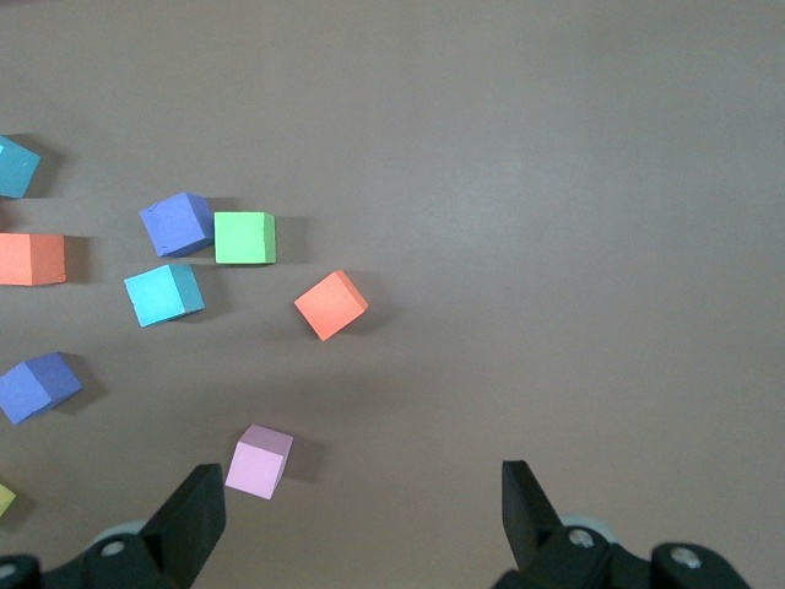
**If I want a cropped picture showing the pink block located at column 263, row 448 without the orange-red block located at column 31, row 258, should I cut from the right or left side?**
Left

**If a horizontal line swept up the image from its bottom edge, which would it touch first, the green block located at column 243, row 233 or the pink block located at column 263, row 448?**
The pink block

**If the arms must not cross, with one working from the image's left and the other from its right, which object goes to the right arm, the orange-red block located at column 31, row 258 or the light blue block located at column 164, row 293?**
The light blue block

**Cutting the print down the middle and keeping only the left piece, would you still have most of the purple block located at column 178, row 223?**
Yes

